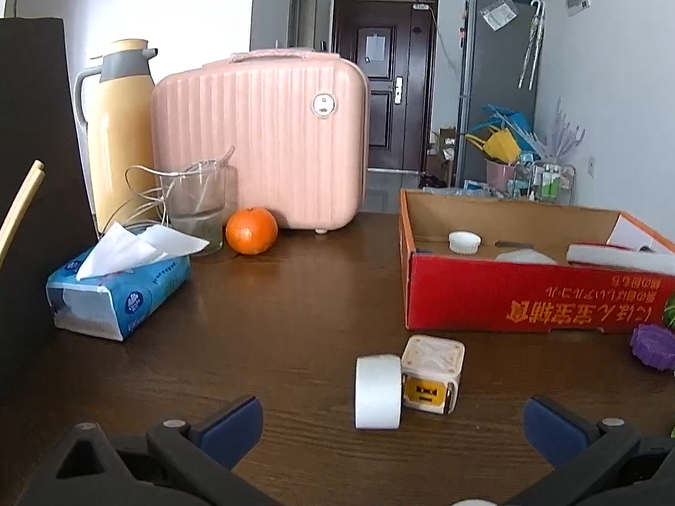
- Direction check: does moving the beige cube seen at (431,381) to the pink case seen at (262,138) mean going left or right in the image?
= left
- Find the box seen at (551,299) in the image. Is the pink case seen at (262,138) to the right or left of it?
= left
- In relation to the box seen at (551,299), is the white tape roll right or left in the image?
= left
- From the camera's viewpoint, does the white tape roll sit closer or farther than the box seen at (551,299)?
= closer
